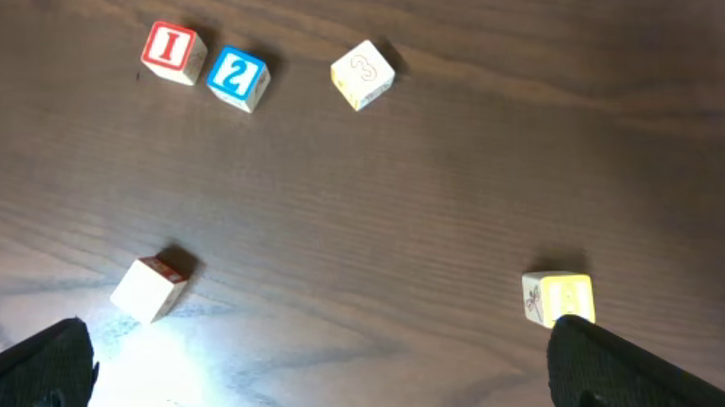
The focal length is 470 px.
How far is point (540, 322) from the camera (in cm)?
29.0
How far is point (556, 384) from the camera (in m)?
0.092
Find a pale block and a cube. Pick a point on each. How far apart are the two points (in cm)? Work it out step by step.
Pale block: at (557, 290), depth ≈ 28.0 cm
Cube: at (174, 55), depth ≈ 30.9 cm
Gap in the image plane ≈ 28.0 cm
Depth gap = 30.9 - 28.0 = 2.9 cm
Total distance = √(gap in the image plane² + depth gap²) = √(28.0² + 2.9²) = 28.1 cm
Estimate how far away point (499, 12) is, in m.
0.334
